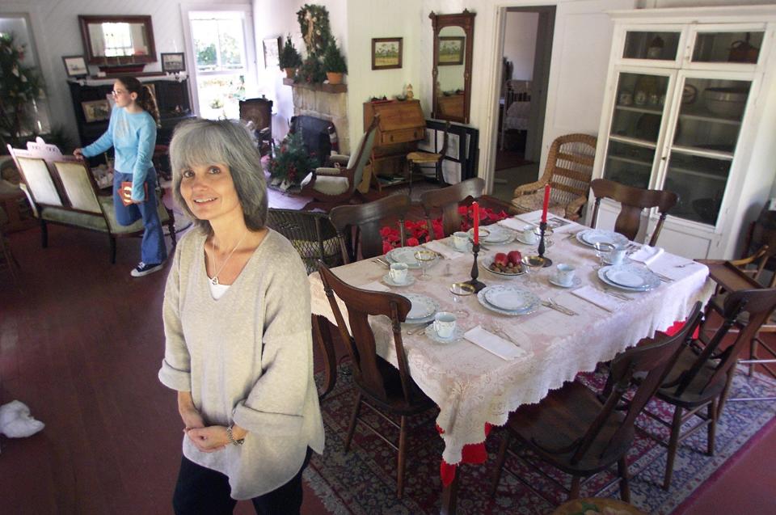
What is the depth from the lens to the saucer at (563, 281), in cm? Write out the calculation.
Edges: (548, 280), (578, 280)
Physical size across the view ≈ 13.2 cm
Size in the image = 578 − 548 = 30 px
Focal length ≈ 520 px
Distance = focal length × physical size / size in the image = 520 × 13.2 / 30 = 228.8 cm
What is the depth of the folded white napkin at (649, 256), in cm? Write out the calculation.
Edges: (629, 258), (664, 250)
Physical size across the view ≈ 17.3 cm
Size in the image = √((664 − 629)² + (258 − 250)²) = 36 px
Distance = focal length × physical size / size in the image = 520 × 17.3 / 36 = 249.9 cm
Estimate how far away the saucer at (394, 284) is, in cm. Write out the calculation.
Edges: (381, 280), (414, 281)
Physical size across the view ≈ 14.3 cm
Size in the image = √((414 − 381)² + (281 − 280)²) = 33 px
Distance = focal length × physical size / size in the image = 520 × 14.3 / 33 = 225.3 cm
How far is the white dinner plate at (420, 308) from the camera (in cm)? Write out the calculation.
Edges: (403, 294), (432, 319)
Physical size across the view ≈ 15.0 cm
Size in the image = √((432 − 403)² + (319 − 294)²) = 38 px
Distance = focal length × physical size / size in the image = 520 × 15.0 / 38 = 205.3 cm
